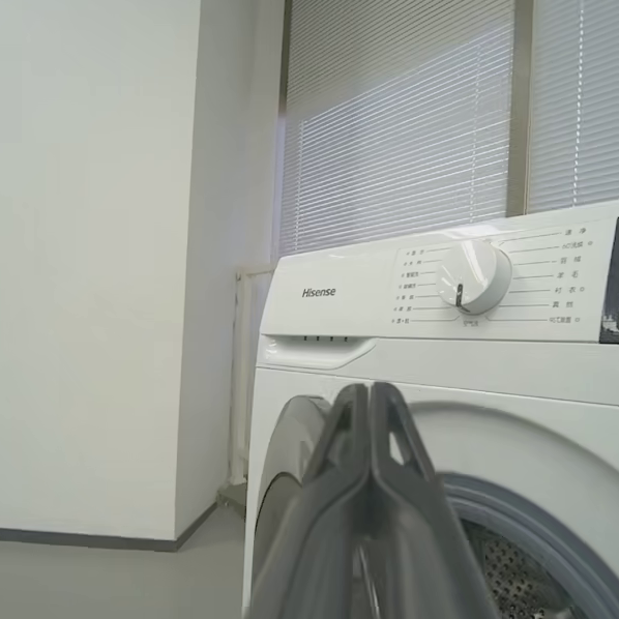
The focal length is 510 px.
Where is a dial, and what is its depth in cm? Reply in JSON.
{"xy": [474, 268], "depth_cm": 32.7}
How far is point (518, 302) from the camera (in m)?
0.320
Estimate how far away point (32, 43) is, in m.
1.353
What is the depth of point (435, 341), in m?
0.358
